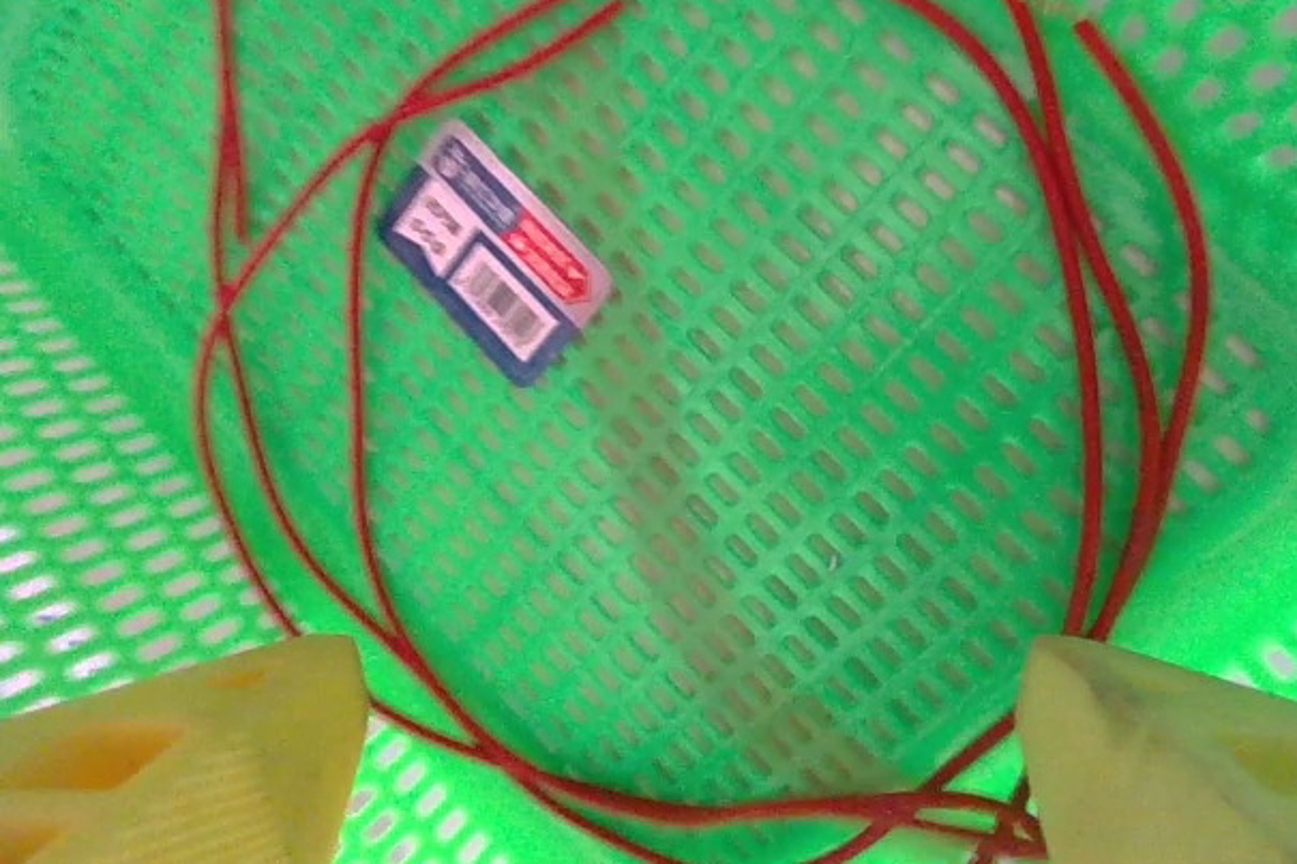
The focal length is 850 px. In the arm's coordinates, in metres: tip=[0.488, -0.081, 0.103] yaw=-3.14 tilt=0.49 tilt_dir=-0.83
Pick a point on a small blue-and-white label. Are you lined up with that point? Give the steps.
Small blue-and-white label: pixel (494, 251)
Spot straight below the gripper: (828, 505)
Error right in the picture ≈ -0.075 m
Error up in the picture ≈ 0.050 m
Picture right, in the arm's axes = (cos(yaw), sin(yaw)) = (cos(-3.14), sin(-3.14)) = (-1.000, -0.002)
Picture up, in the arm's axes = (-sin(yaw), cos(yaw)) = (0.002, -1.000)
Move = error right × picture right + error up × picture up = -0.075 × (-1.000, -0.002) + 0.050 × (0.002, -1.000) = (0.075, -0.050) m
Target = tip + move = (0.488, -0.081) + (0.075, -0.050) = (0.563, -0.131) m
Distance to move = √(0.075² + (-0.050)²) = 0.090 m
Lined up (within 0.02 m)? 0.090 ≥ 0.02, so no
